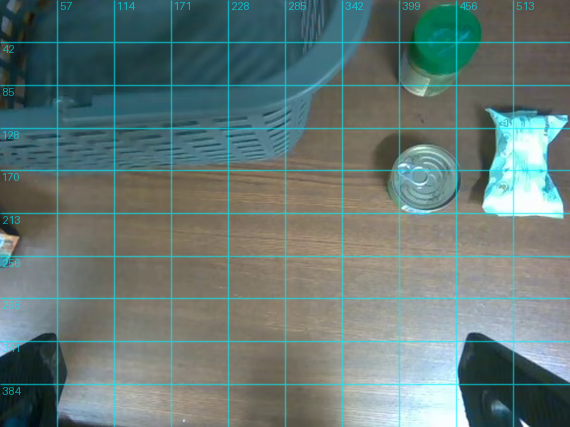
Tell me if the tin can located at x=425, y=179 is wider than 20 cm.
no
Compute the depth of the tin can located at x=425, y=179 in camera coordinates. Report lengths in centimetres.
~43.0 cm
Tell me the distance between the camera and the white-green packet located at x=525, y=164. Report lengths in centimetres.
~41.8 cm
